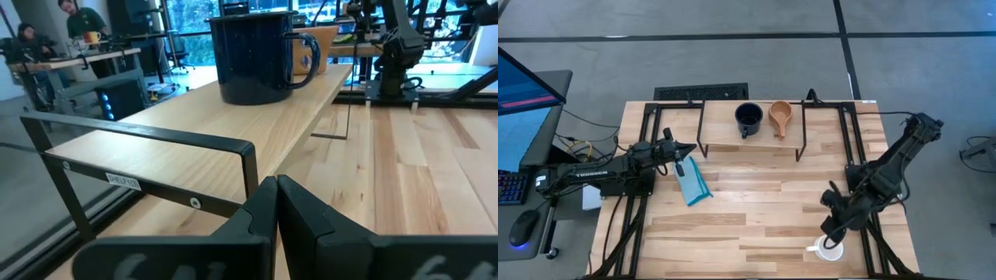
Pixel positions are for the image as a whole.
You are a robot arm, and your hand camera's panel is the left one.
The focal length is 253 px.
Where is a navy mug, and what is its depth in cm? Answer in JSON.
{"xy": [261, 58], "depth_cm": 25.2}
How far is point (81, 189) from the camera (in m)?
1.817
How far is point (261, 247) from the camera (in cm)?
3.5
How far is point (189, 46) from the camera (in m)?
4.582
